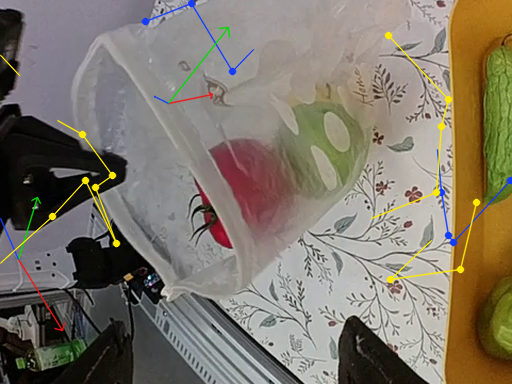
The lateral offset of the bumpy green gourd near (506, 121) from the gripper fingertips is 213 millimeters right.
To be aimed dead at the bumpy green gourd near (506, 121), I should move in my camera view up.
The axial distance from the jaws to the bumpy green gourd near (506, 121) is 148 millimeters.
